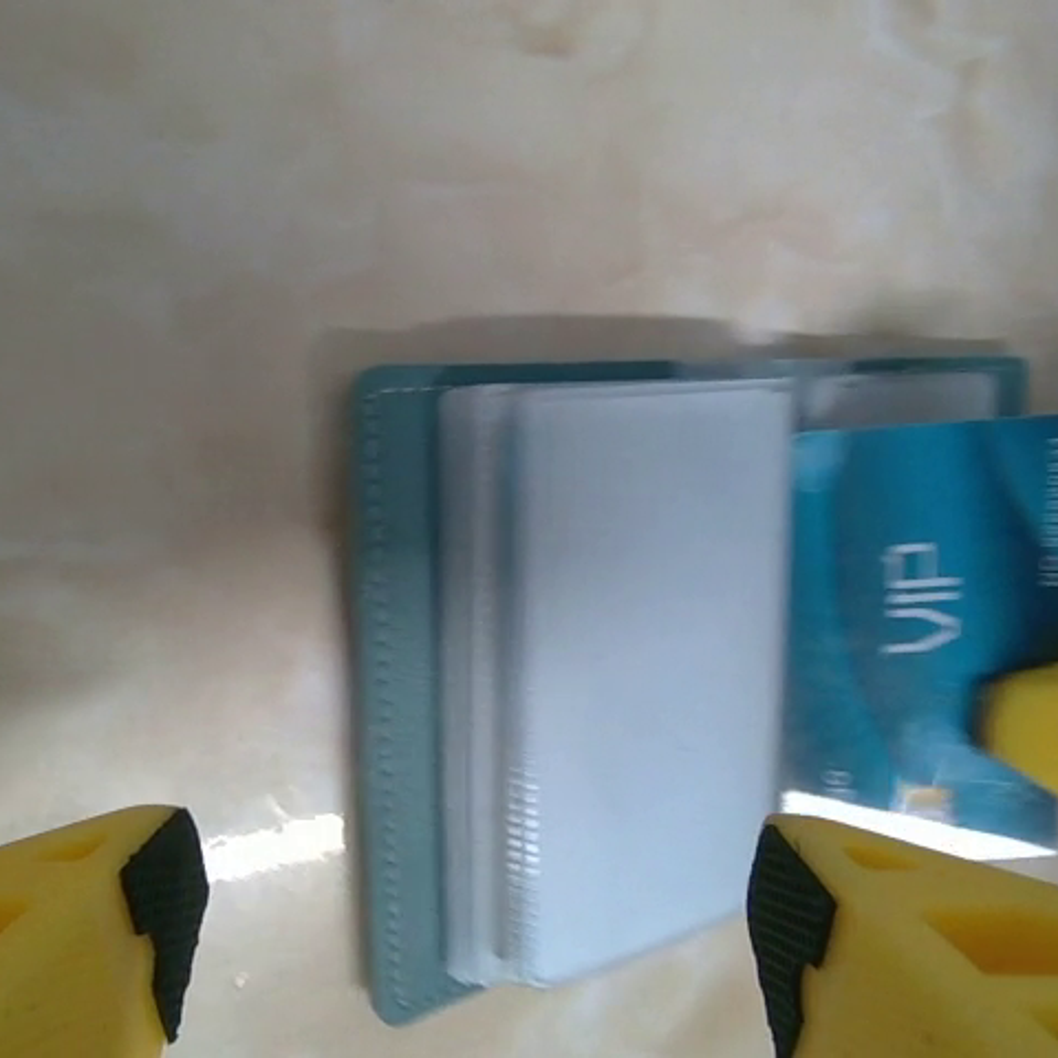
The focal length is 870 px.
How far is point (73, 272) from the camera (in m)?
0.104
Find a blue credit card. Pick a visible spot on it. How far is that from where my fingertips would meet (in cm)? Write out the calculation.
Where the fingertips would meet: at (475, 852), depth ≈ 9.4 cm
Blue credit card: at (940, 545), depth ≈ 15.3 cm
Ahead = object depth - fingertip depth = 15.3 - 9.4 = 5.9 cm
Right of the fingertips ≈ 8.3 cm
Down from the fingertips ≈ -3.3 cm
Distance = sqrt(ahead^2 + right^2 + down^2) = sqrt(5.9^2 + 8.3^2 + (-3.3)^2) = 10.7 cm
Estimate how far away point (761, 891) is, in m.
0.091
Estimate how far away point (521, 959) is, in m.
0.136
